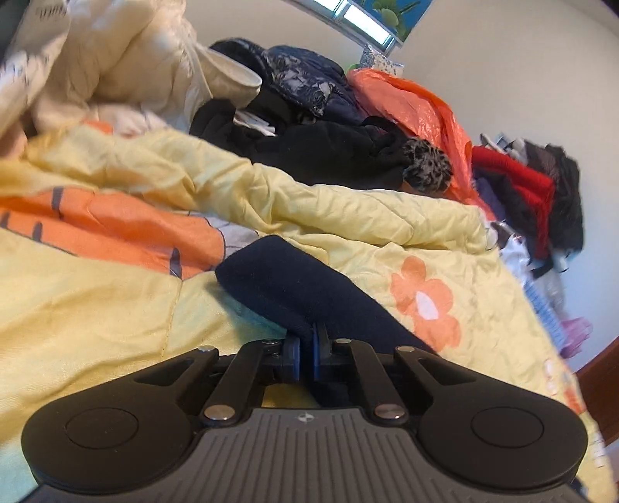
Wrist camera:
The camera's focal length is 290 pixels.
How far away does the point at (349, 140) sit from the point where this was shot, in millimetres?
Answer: 322 mm
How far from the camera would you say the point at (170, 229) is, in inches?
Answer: 6.9 in
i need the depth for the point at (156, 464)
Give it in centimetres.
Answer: 3.9 cm
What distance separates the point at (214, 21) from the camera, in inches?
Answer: 42.9 in
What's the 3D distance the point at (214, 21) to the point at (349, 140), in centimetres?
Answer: 144.4 cm
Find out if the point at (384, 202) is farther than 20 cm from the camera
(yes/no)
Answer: Yes
